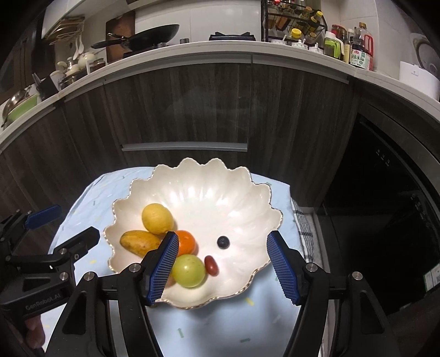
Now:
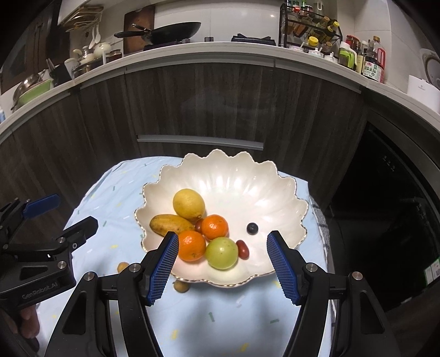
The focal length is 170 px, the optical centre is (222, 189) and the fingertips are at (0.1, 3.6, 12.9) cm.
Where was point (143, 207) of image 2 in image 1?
[113, 224]
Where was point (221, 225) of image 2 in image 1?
[186, 242]
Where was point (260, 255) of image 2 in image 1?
[230, 271]
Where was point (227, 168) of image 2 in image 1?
[199, 177]
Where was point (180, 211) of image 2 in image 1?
[148, 227]
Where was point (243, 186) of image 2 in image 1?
[216, 195]
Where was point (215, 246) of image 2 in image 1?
[179, 264]
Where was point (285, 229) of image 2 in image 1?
[255, 243]
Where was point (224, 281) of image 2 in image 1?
[186, 303]
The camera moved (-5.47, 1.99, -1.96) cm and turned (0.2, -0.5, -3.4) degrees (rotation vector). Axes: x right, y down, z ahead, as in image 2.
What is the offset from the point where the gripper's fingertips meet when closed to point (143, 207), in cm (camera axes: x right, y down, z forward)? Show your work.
In image 1: (113, 224)
Lens distortion: too large to triangulate
Depth by eye ≈ 26.3 cm
Right of the camera ≈ -13.2 cm
Down from the camera ≈ 3.0 cm
Offset = (right, down, depth) − fingertips = (-13.2, 3.0, 26.3) − (0.1, 3.6, 12.9) = (-13.3, -0.6, 13.4) cm
If I closed now, would that point be between the fingertips? no
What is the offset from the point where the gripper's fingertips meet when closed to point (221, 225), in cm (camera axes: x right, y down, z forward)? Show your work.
In image 1: (186, 242)
Lens distortion: small
Corrected for the turn = (186, 242) rotated by (-0.2, 0.5, 3.4) degrees = (184, 240)
Disparity in x = 184 − 221 = -37 px
Pixels from centre = 184 − 222 = -38 px
Depth = (focal length × move right − pixels from centre × move ahead) ÷ disparity = (170 × (-5.47) − (-38) × (-1.96)) ÷ (-37) = (-929.9 − 74.48) ÷ (-37) = -1004.38 ÷ (-37) = 27.1 cm
Right of the camera ≈ -0.2 cm
Down from the camera ≈ 5.9 cm
Offset = (right, down, depth) − fingertips = (-0.2, 5.9, 27.1) − (0.1, 3.6, 12.9) = (-0.3, 2.3, 14.2) cm
If I closed now, would that point be between the fingertips? no
